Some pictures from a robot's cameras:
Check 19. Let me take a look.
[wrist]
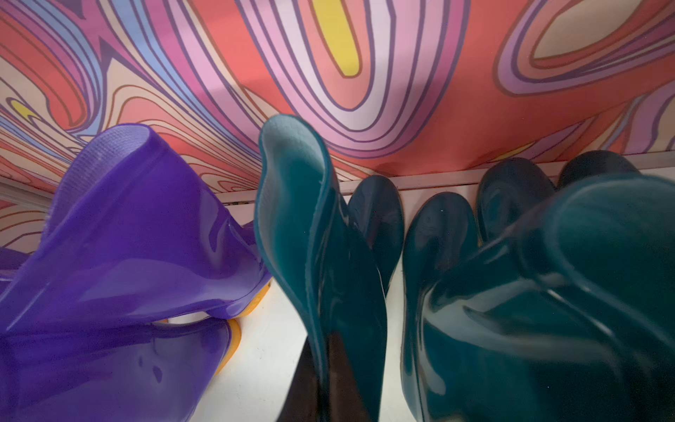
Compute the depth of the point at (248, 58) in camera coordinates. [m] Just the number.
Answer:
0.244
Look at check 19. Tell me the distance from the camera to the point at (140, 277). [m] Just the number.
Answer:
0.186
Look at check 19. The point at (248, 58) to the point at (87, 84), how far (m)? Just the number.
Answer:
0.212
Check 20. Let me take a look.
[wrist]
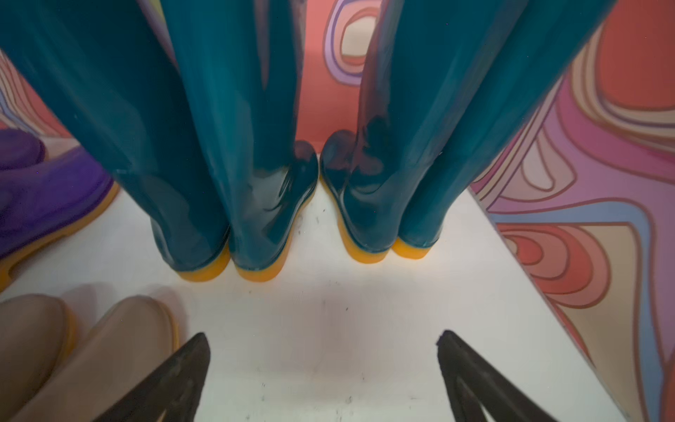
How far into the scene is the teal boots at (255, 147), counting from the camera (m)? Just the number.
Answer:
0.148
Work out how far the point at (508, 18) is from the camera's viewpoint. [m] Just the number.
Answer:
0.118
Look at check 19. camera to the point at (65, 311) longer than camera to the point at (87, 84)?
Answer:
No
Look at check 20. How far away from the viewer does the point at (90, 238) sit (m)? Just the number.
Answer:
0.286
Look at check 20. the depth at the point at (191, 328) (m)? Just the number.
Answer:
0.232
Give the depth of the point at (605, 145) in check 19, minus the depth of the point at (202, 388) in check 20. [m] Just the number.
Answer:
0.217
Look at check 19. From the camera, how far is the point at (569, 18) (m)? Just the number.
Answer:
0.196
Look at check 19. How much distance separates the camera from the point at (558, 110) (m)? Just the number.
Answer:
0.270
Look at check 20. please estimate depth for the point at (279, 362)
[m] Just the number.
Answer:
0.220
